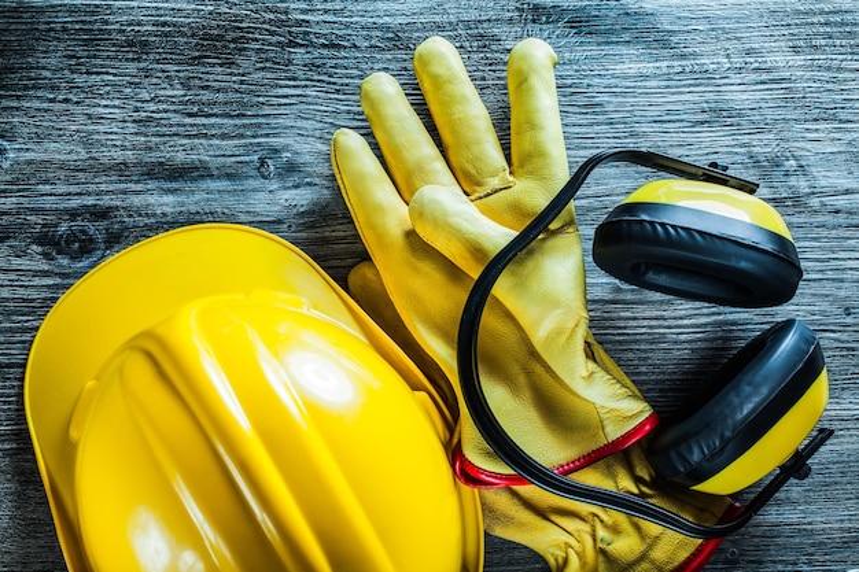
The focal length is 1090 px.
Estimate how far the earmuffs near column 703, row 268 lies from the black ear cushion near column 697, row 255 in the physical scene. No need to be exact.
1 centimetre.
Find the depth of the black ear cushion near column 697, row 255. No need to be exact.
53 centimetres.
Does the yellow protective glove near column 443, row 276 fall at a range of less than 120 centimetres from the camera? True or false?
True.
What's the z-distance of the yellow earmuff shell near column 712, row 202 from the camera? No need to be exact.
55 centimetres.
Using depth, how far is the yellow earmuff shell near column 712, row 202 from the earmuff headband near column 504, row 438? No need to be exact.
16 centimetres.
Work out how far the earmuff headband is from the camera's viewpoint. No need to be exact.
54 centimetres.
which is nearer, the earmuffs near column 703, row 268 or the spot at column 18, row 135
The earmuffs near column 703, row 268.
